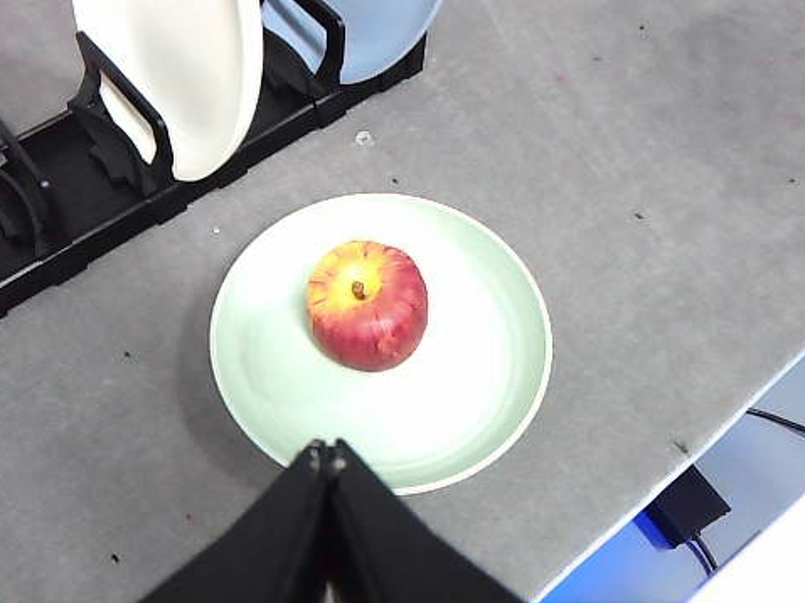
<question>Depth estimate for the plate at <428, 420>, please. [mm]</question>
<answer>Roughly 442 mm.</answer>
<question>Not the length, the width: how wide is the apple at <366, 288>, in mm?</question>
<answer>I'd estimate 68 mm.</answer>
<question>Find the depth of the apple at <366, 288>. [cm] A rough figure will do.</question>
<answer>Approximately 42 cm.</answer>
